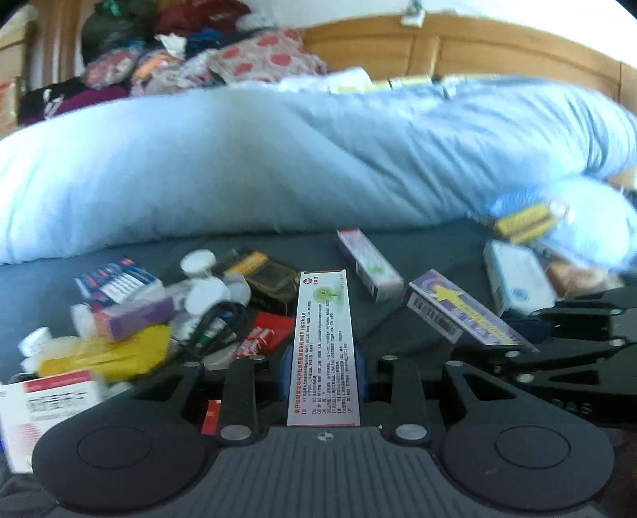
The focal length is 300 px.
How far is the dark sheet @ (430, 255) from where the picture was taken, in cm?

33.0 cm.

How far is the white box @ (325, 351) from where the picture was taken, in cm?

11.7 cm.

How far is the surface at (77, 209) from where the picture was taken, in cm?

28.0 cm.

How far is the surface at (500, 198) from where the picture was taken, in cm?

40.9 cm.

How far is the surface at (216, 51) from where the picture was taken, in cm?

97.2 cm.

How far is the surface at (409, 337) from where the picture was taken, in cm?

21.6 cm.

